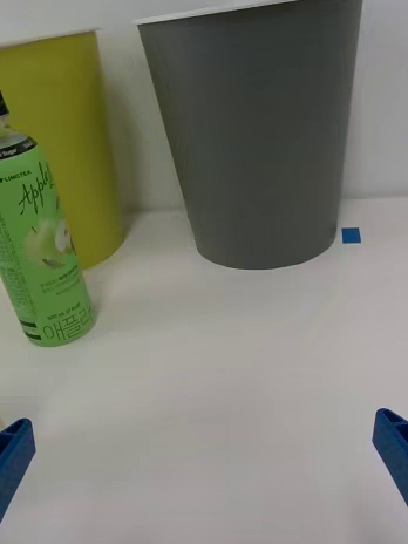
### The light green bin at pixel (66, 141) — depth in mm? A rough figure will do. Number only.
442

### Where along the depth axis is the gray bin at pixel (260, 129), counting from the camera in mm? A rough figure will do. Number only.
386

### how far away is the green plastic bottle at pixel (24, 225) from the camera in this shot
I need it in mm. A rough figure will do. Number only.
337

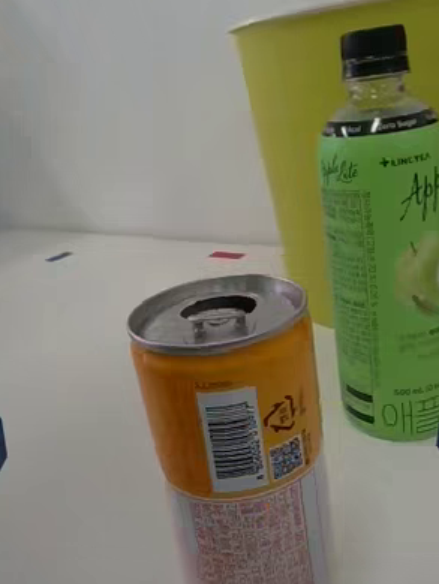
### The black cap at pixel (375, 53) — depth in mm? A rough figure will do. Number only.
258

### Where along the depth axis is the spot at pixel (194, 399), counting from the camera in mm? A rough figure will do. Number only.
150

### how far away is the spot at pixel (41, 111) from the camera in this shot
I need it in mm. A rough figure will do. Number only.
807

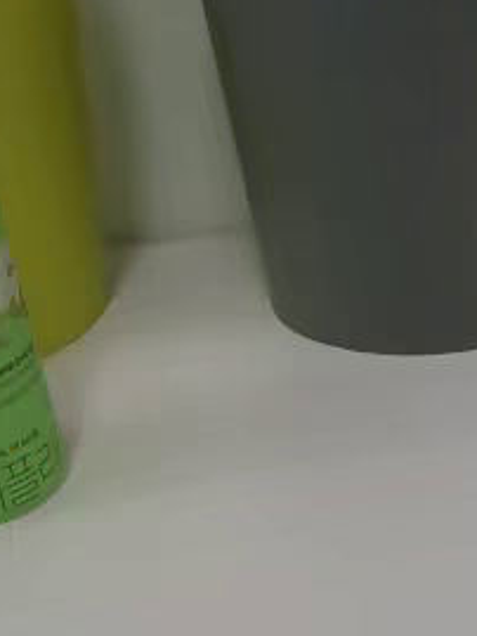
### The spot at pixel (190, 544) — depth in mm? A rough figure will do. Number only.
321

### Where along the depth axis is the spot at pixel (133, 5), counting from the camera in mm? A rough figure will do. Number only.
531

### how far away is the spot at pixel (303, 379) from the camera in this shot
I need it in mm. A rough figure will do. Number only.
417

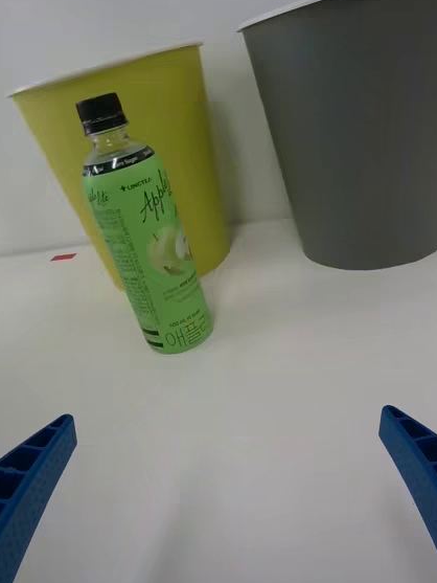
### The gray bin at pixel (376, 126) — depth in mm? A rough figure will do. Number only.
327

### Where along the depth axis is the light green bin at pixel (183, 115), counting from the camera in mm? A rough figure will do. Number only.
400

### how far away is the spot at pixel (52, 537) from the camera in this shot
I need it in mm. A rough figure will do. Number only.
234

